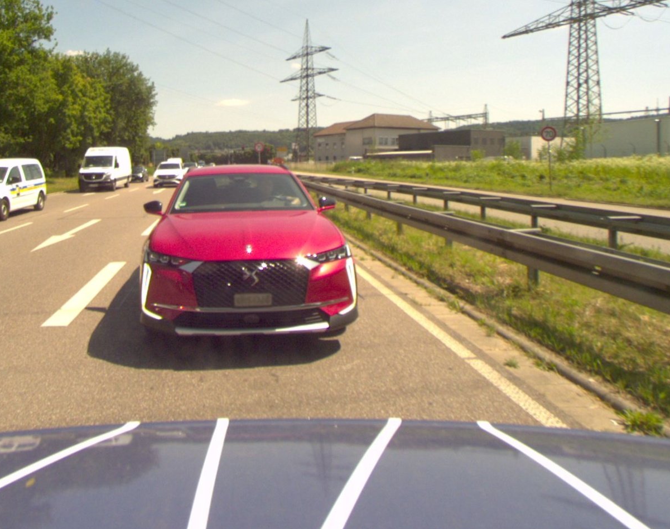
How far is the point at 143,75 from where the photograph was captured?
162 ft

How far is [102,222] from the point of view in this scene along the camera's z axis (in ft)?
43.3

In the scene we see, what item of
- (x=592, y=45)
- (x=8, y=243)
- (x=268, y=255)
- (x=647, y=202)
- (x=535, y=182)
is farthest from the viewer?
(x=592, y=45)

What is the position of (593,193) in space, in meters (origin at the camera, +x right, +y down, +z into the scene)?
(10.87, -3.36, 25.21)

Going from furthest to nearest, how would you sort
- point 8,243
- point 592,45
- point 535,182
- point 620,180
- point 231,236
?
point 592,45 → point 535,182 → point 620,180 → point 8,243 → point 231,236

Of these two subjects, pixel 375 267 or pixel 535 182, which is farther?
pixel 535 182

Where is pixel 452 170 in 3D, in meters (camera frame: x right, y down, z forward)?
(9.53, -8.34, 46.75)

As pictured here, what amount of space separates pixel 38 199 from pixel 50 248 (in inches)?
296

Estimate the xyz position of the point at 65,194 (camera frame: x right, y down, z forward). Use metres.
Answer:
(-14.49, -3.44, 24.66)

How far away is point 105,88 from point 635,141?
4134 centimetres

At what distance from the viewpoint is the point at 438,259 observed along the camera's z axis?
787 centimetres

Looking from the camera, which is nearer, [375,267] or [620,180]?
[375,267]

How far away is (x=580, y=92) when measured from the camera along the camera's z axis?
60.7m

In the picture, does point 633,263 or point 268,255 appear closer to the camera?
point 268,255

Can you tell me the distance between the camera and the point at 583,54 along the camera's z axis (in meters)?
59.7

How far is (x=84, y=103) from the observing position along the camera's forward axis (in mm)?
30666

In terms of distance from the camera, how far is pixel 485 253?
617 centimetres

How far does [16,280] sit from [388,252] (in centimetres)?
580

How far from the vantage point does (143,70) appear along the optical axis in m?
47.7

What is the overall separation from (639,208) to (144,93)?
43360mm

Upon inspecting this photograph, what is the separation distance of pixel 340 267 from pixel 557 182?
99.1 feet

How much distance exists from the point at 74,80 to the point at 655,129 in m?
39.0

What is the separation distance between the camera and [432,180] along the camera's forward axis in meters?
41.1
